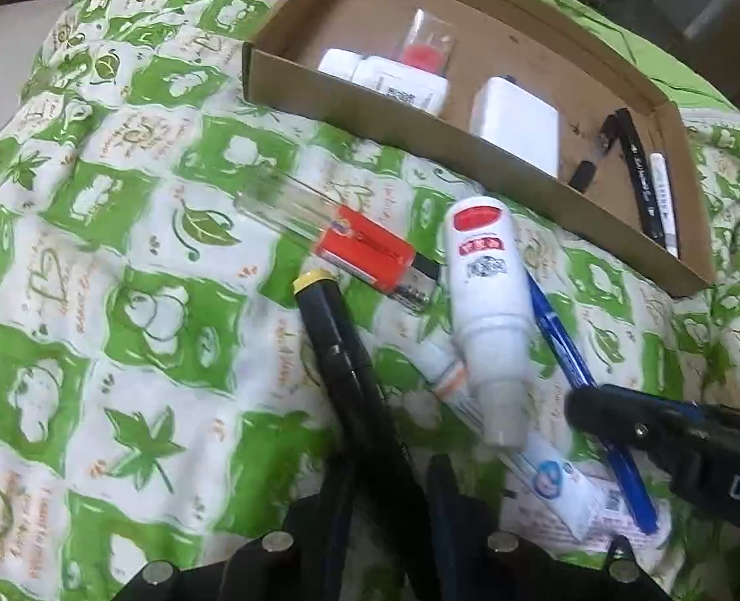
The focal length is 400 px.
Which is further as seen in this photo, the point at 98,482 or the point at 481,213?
the point at 481,213

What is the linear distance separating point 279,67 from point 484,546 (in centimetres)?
17.9

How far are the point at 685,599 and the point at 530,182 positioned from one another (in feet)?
0.752

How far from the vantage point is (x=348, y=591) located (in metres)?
0.096

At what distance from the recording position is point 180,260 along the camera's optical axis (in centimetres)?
12.2

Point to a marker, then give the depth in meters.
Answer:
[351,377], 0.116 meters

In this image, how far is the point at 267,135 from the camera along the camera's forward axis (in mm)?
156

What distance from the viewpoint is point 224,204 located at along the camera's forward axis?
0.136 metres

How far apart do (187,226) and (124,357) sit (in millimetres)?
50

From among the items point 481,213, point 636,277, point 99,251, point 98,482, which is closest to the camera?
point 98,482

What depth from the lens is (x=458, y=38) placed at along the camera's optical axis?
0.754ft

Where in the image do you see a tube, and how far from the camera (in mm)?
[538,462], 132 mm

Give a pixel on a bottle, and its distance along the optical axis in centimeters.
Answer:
(486, 305), 13.1 centimeters

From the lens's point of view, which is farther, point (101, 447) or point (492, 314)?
point (492, 314)

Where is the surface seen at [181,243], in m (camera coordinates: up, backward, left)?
(0.021, -0.124, 0.063)

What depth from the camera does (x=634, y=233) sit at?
181 mm

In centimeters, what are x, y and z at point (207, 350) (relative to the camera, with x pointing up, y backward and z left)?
(-1.4, -11.2, 4.8)

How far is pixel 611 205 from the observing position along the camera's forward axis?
0.731 ft

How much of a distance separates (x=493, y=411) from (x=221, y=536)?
0.304 feet

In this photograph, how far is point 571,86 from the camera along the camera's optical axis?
0.256 meters
